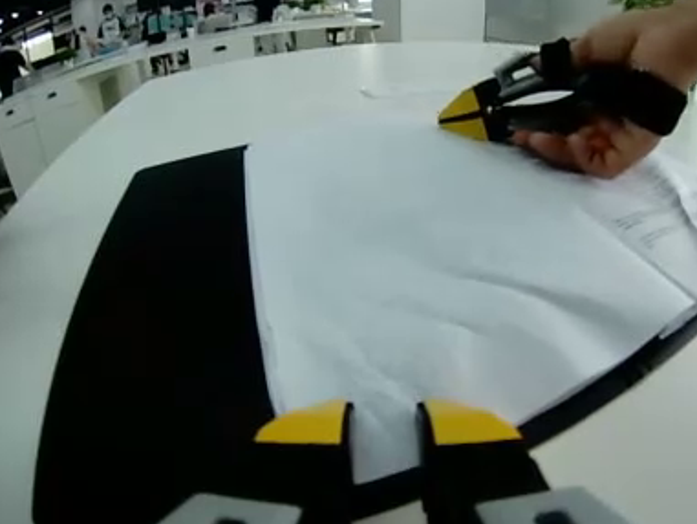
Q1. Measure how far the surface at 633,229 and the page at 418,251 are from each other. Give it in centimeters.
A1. Roughly 13.0 cm

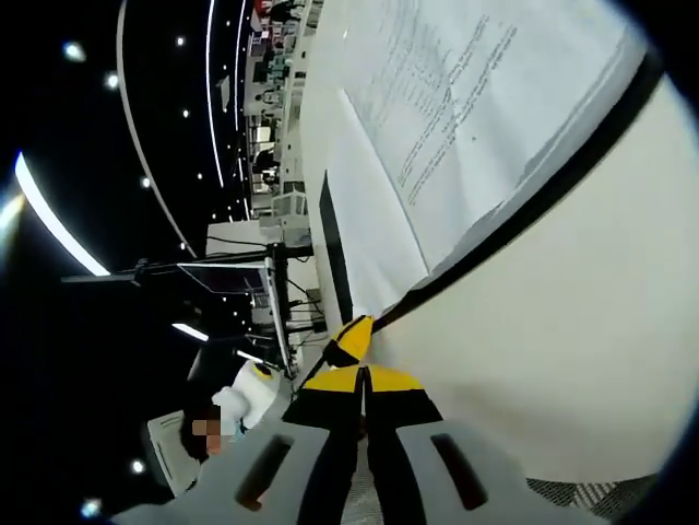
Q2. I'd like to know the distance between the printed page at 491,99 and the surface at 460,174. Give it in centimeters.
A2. Roughly 4.3 cm

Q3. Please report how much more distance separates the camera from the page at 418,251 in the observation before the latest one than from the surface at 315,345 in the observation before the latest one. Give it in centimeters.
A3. Roughly 3.9 cm

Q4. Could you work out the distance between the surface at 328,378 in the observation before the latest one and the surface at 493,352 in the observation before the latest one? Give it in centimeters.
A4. Roughly 6.3 cm

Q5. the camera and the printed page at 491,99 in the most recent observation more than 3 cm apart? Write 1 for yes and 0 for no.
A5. 1

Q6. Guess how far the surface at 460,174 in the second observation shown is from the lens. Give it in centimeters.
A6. Roughly 10.0 cm

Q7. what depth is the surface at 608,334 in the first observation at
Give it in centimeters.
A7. Roughly 13.1 cm

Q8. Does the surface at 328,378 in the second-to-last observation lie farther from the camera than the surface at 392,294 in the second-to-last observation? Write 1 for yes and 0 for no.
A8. 0

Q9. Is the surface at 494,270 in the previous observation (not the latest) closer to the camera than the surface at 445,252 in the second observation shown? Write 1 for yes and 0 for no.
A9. 0

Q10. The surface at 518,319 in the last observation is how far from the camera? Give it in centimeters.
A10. Roughly 9.1 cm

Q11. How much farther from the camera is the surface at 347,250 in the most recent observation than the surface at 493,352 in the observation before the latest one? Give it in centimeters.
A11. 19.2 cm

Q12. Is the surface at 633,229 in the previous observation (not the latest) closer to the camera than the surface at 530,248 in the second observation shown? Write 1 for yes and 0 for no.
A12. 0

